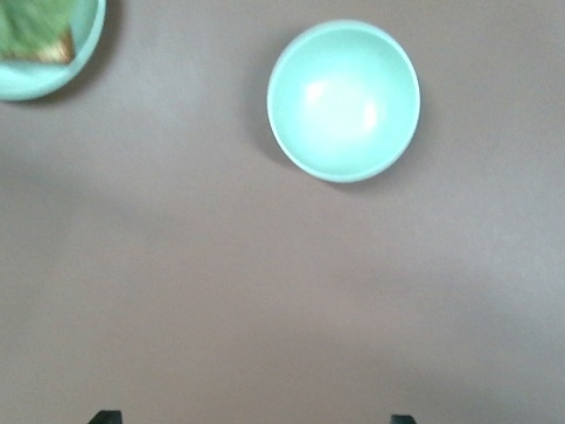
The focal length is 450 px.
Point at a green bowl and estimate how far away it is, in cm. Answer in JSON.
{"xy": [344, 102], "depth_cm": 44.3}
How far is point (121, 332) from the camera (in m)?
0.507
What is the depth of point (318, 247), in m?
0.483
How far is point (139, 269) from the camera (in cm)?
49.2
